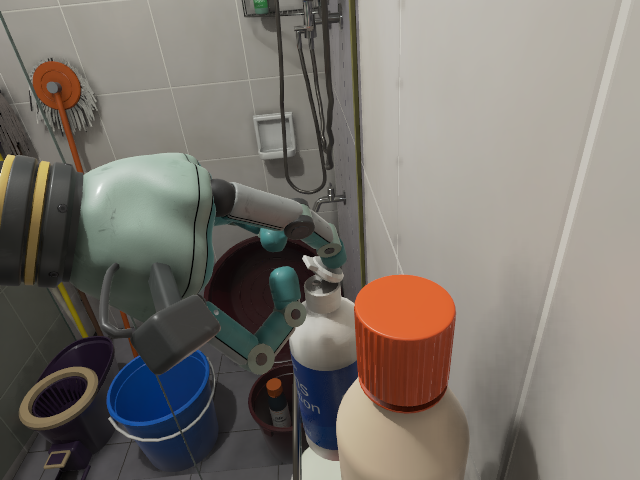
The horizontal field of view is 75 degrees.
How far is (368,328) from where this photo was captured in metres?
0.175

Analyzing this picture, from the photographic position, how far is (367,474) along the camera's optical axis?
0.679 feet

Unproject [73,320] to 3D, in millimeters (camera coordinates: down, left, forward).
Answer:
(359, 1098, 1870)

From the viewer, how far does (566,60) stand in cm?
14.9

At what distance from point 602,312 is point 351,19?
2.139ft

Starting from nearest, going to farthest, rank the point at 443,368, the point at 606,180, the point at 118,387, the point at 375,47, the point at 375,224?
the point at 606,180, the point at 443,368, the point at 375,47, the point at 375,224, the point at 118,387

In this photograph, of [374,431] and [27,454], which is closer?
[374,431]

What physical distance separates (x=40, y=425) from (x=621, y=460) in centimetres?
172.9

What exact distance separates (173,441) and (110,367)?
450 millimetres

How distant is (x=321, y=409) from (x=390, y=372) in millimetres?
170

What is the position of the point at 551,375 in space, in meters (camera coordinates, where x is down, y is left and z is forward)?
(0.058, -0.100, 0.181)

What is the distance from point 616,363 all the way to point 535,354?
58 mm

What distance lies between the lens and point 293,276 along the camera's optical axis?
0.857 feet

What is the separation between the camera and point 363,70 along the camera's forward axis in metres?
0.650

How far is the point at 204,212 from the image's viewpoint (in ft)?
0.648

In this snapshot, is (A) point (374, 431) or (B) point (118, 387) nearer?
(A) point (374, 431)

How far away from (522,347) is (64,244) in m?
0.217

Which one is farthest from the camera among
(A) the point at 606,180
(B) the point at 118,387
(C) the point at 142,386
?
(C) the point at 142,386

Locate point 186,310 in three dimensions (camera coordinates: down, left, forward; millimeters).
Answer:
(26, 48, 152)

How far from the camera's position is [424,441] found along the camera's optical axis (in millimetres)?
197

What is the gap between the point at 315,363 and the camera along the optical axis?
0.993 feet

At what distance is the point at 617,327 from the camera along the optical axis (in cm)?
13.6

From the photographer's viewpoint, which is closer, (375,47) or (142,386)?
(375,47)
